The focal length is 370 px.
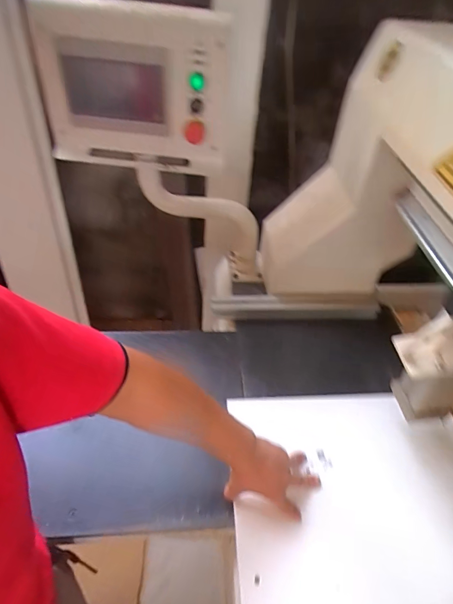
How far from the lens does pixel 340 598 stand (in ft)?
1.715

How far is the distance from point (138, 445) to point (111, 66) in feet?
2.267

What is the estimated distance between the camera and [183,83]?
67.1cm

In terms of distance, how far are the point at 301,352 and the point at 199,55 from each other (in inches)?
25.34

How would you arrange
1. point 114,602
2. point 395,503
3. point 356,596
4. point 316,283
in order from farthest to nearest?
1. point 114,602
2. point 316,283
3. point 395,503
4. point 356,596

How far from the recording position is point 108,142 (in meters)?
0.763

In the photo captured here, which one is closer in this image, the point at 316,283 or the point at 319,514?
the point at 319,514

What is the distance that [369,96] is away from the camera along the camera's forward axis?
2.225 feet

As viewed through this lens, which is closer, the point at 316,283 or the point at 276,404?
the point at 276,404

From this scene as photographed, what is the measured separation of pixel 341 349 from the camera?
87.3cm

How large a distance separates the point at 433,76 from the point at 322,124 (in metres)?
0.593

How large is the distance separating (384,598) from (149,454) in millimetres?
411

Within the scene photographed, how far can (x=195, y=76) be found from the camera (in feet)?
2.150

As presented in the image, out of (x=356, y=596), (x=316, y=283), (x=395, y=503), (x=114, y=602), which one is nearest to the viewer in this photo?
(x=356, y=596)

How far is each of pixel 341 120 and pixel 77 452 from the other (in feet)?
2.619

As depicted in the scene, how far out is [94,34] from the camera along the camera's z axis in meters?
0.643

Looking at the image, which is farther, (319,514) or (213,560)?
(213,560)

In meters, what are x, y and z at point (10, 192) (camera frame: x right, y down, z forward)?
(-0.770, -0.390, 1.311)

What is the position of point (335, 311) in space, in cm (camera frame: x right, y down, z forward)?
(26.2, 2.4, 88.5)

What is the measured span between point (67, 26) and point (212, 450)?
2.411ft

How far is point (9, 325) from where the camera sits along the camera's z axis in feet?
0.949

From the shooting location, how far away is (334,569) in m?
0.545

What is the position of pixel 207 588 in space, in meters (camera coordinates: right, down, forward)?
(-0.057, 0.894, 1.147)
